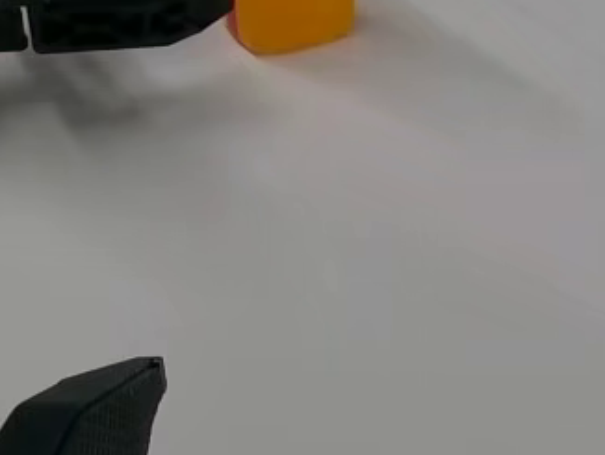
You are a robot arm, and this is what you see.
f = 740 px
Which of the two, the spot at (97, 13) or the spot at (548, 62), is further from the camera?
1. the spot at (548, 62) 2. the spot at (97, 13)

1. the spot at (548, 62)

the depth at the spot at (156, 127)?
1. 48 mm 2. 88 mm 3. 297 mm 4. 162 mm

3. 297 mm

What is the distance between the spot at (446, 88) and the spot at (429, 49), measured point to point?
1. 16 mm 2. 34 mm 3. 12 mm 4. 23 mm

2. 34 mm

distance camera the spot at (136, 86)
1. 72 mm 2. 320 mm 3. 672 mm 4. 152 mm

2. 320 mm

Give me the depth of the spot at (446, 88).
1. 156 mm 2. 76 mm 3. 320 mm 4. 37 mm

3. 320 mm

